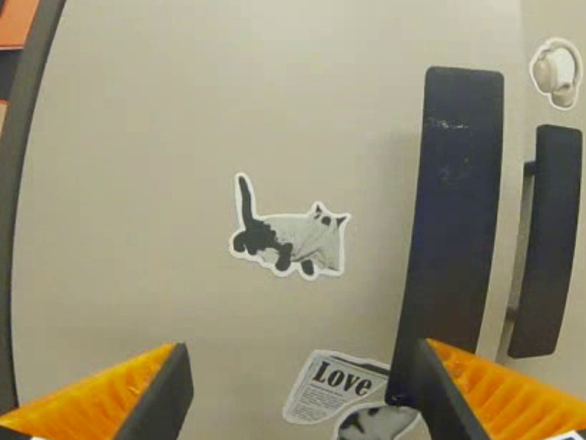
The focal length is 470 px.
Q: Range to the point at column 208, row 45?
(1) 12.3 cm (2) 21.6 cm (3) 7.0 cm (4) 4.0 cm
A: 2
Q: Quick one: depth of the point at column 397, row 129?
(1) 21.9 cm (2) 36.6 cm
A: 1
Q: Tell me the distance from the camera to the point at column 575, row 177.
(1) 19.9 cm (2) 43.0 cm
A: 1
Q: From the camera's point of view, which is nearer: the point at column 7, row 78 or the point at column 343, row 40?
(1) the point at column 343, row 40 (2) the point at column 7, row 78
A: 1
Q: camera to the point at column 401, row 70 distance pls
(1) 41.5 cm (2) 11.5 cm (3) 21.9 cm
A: 3
